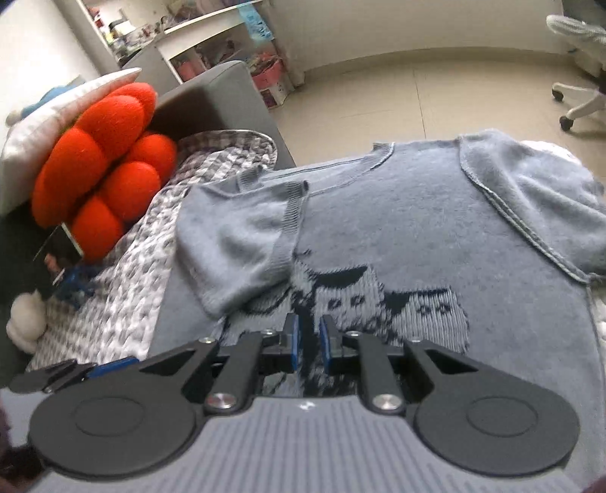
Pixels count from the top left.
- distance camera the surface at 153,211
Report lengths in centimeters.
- 43.9 cm.
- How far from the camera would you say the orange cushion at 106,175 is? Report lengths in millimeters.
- 443 mm.
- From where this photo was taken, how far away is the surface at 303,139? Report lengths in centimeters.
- 130.3 cm.
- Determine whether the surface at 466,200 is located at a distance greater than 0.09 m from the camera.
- Yes.
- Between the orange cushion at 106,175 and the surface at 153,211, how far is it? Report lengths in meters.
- 0.154 m.
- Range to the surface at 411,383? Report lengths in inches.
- 2.8 in.
